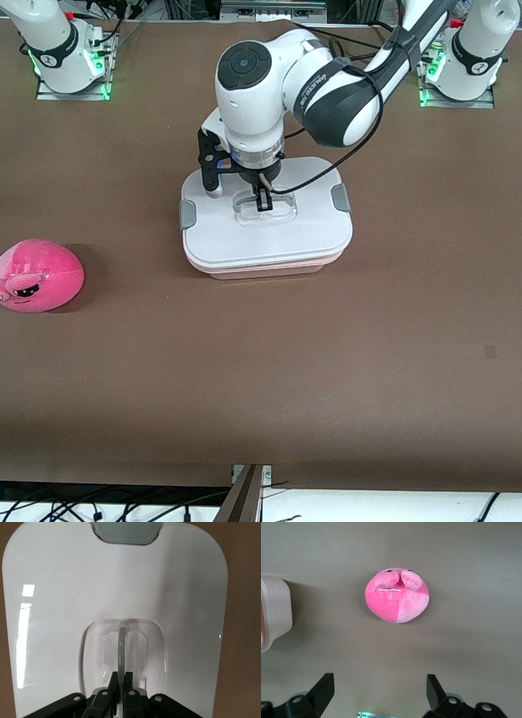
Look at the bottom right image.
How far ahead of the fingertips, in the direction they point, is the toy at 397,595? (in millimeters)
About 254 millimeters.
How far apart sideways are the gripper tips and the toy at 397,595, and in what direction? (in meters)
0.027 meters right.
